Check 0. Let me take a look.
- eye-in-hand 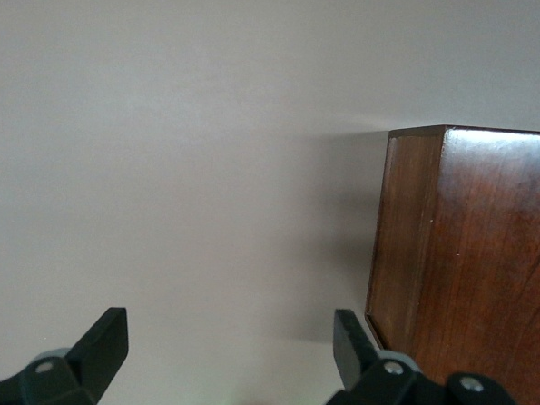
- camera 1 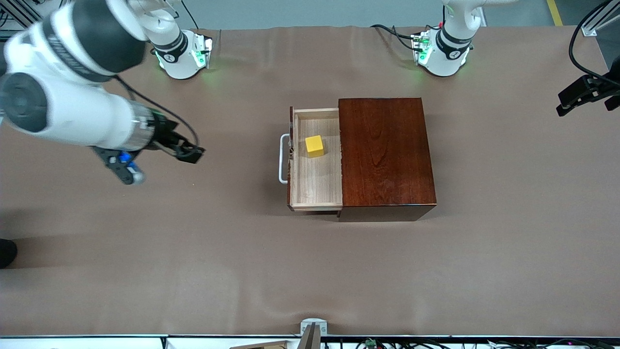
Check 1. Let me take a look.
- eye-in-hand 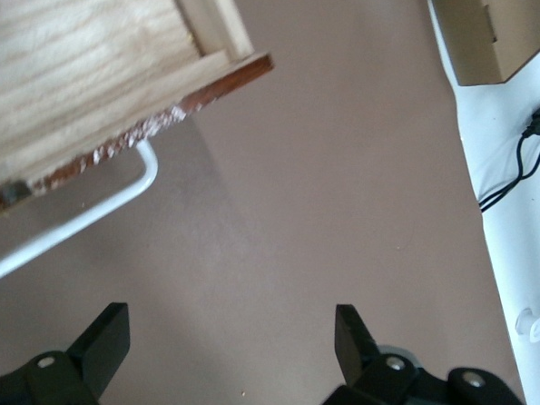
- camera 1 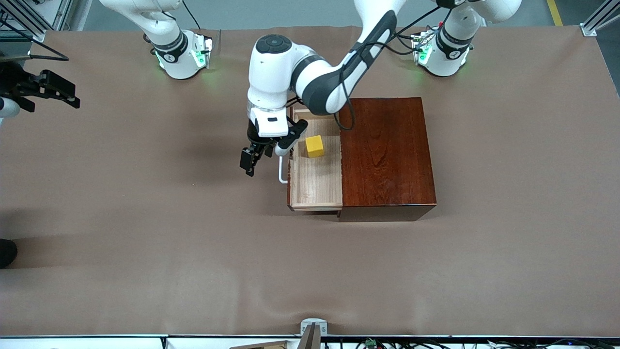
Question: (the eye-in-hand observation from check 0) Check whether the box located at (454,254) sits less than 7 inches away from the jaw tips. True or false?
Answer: false

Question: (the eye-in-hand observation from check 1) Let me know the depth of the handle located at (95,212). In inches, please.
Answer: Its depth is about 13.5 inches.

